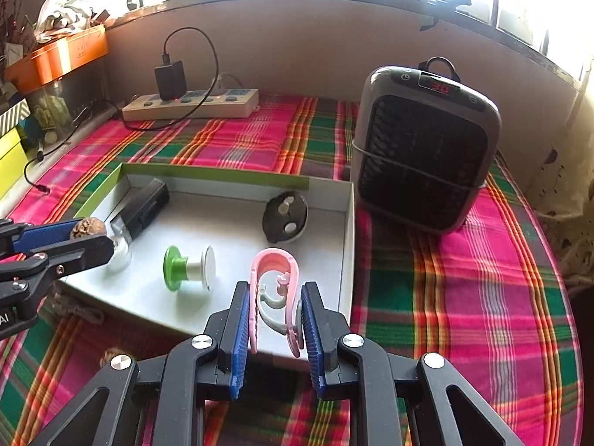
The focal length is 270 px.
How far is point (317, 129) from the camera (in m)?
0.363
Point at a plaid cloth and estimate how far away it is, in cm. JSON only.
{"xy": [472, 299], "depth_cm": 17.0}
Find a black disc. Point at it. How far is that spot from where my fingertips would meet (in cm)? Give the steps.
Where the fingertips would meet: pixel (275, 296), depth: about 12.9 cm
Black disc: pixel (285, 216), depth: about 21.1 cm
Ahead = object depth - fingertip depth = 21.1 - 12.9 = 8.2 cm
Right of the fingertips: about 0.8 cm
Down from the fingertips: about -4.1 cm
Straight-line distance = sqrt(ahead^2 + right^2 + down^2) = sqrt(8.2^2 + 0.8^2 + (-4.1)^2) = 9.2 cm
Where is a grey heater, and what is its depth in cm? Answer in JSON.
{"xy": [424, 152], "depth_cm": 17.2}
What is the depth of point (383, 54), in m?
0.365
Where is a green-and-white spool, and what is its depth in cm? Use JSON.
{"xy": [188, 267], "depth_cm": 17.6}
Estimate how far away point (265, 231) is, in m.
0.217
